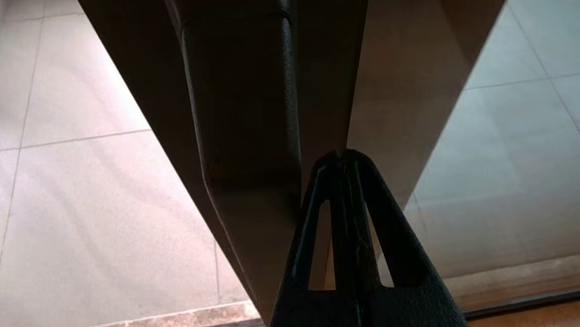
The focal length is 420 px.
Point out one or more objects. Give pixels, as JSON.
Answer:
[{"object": "handle", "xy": [243, 105]}]

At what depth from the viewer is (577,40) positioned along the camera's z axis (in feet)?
5.22

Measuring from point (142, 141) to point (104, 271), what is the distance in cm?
44.3

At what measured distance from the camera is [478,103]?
4.860 ft

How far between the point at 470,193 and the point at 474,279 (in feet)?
0.94

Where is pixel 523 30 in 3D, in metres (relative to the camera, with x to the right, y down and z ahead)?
(0.932, -0.530, 1.631)

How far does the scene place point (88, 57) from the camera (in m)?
1.60

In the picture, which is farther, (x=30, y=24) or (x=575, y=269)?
(x=30, y=24)

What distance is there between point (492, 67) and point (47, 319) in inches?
66.06

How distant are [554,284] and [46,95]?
5.775ft

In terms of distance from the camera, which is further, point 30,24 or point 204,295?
point 30,24

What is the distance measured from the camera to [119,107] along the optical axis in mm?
1485

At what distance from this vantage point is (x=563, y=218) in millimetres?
1250

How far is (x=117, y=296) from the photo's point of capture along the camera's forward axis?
3.820 feet

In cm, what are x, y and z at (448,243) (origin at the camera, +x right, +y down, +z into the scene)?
(47.4, 23.9, 122.3)

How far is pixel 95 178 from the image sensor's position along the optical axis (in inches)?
52.99

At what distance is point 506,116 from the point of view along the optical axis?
4.746 ft
